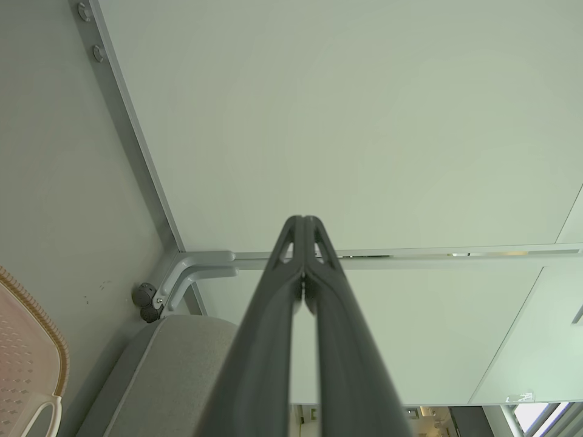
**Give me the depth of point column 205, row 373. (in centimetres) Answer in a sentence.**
The distance from the camera to point column 205, row 373 is 62.8 cm.

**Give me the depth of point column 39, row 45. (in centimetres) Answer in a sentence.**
The distance from the camera to point column 39, row 45 is 52.5 cm.

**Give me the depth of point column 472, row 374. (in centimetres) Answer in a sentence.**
The distance from the camera to point column 472, row 374 is 127.8 cm.

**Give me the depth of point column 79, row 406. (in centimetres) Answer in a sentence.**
The distance from the camera to point column 79, row 406 is 61.7 cm.

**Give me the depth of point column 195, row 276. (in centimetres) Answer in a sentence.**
The distance from the camera to point column 195, row 276 is 97.8 cm.

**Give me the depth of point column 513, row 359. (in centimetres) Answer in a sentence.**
The distance from the camera to point column 513, row 359 is 118.9 cm.

